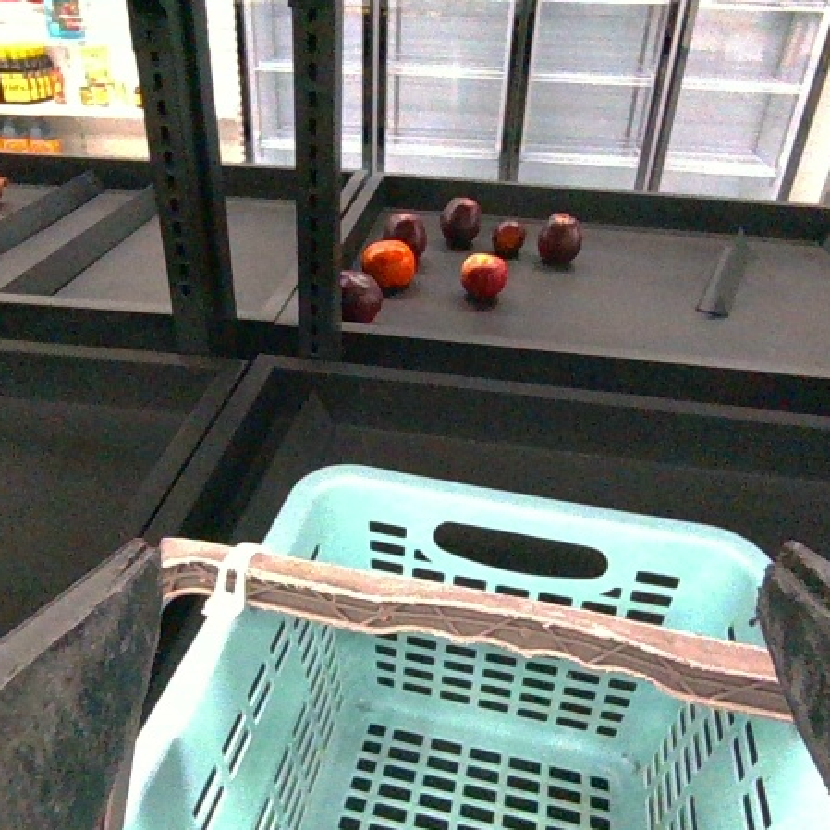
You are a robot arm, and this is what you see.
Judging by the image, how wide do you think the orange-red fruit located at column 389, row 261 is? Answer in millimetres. Approx. 89 millimetres
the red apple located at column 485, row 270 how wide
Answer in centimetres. Approx. 8.0 centimetres
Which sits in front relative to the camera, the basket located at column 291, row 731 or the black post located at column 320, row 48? The basket
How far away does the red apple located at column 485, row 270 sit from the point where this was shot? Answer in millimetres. Approx. 1276 millimetres
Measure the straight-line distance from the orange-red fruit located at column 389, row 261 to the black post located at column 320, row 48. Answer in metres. Approx. 0.564 metres
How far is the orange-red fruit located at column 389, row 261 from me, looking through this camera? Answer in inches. Approx. 49.6 inches
